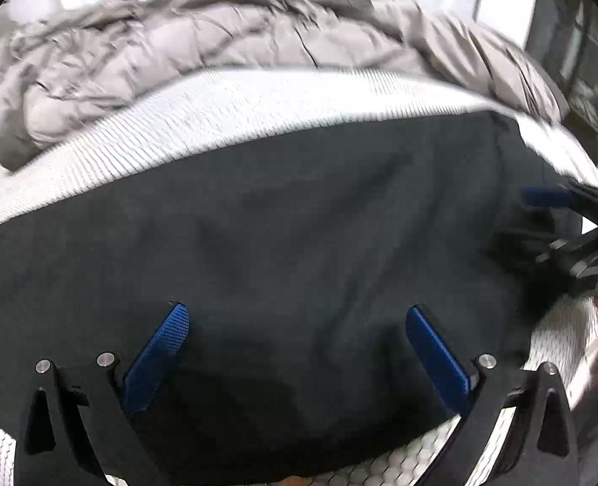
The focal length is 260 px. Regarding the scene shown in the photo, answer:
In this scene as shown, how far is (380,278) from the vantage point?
167mm

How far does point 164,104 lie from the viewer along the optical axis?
38.9cm

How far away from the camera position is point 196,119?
370 millimetres

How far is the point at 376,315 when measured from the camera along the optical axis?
0.148m

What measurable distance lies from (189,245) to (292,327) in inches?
3.95

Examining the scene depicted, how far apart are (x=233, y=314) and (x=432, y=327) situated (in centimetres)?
11.0

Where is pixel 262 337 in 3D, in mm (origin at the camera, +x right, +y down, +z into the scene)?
(-21, 54, 141)

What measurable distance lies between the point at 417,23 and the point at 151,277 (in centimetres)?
78.6

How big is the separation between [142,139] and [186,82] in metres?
0.191

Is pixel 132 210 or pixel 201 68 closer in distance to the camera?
pixel 132 210

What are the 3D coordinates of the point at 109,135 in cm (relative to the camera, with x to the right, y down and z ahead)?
(-32.4, -18.0, 33.5)

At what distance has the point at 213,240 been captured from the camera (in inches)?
7.51

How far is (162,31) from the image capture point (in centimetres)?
40.4

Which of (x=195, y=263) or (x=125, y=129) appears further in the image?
(x=125, y=129)

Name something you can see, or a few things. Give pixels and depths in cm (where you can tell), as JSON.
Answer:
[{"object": "black pants", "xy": [304, 238], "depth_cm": 19.2}, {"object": "white honeycomb-patterned mattress", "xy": [262, 98]}]

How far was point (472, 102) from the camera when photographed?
49.3 cm

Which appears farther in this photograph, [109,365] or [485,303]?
[485,303]

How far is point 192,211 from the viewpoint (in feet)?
0.692
